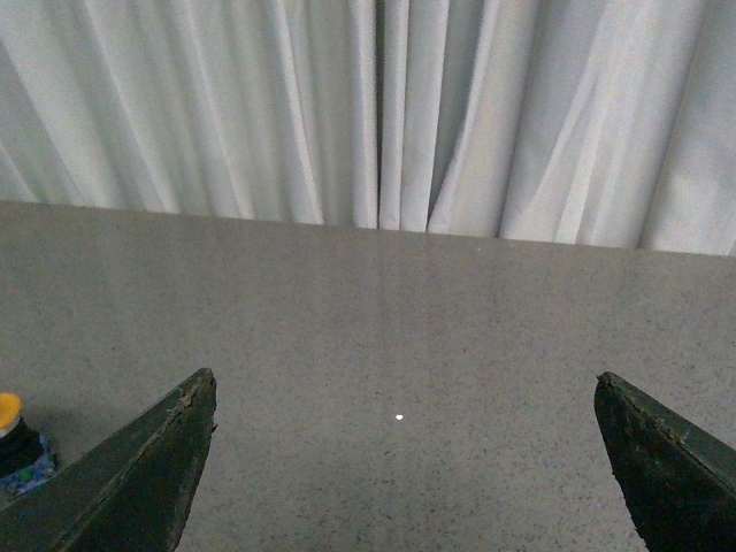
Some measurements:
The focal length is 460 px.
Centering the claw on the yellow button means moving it 0.256 meters to the left and 0.166 meters down.
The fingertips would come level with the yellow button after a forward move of 0.148 meters.
